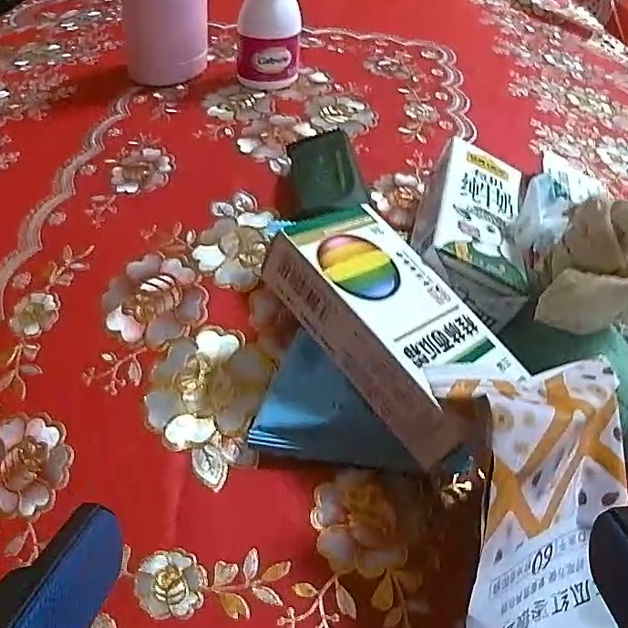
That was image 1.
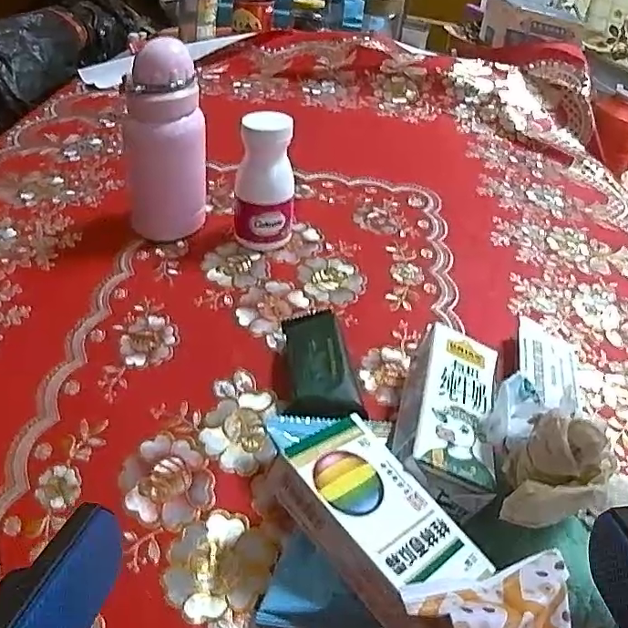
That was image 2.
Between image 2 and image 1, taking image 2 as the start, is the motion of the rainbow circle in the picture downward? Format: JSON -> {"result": "no"}
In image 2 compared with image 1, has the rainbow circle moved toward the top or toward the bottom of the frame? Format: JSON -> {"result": "toward the bottom"}
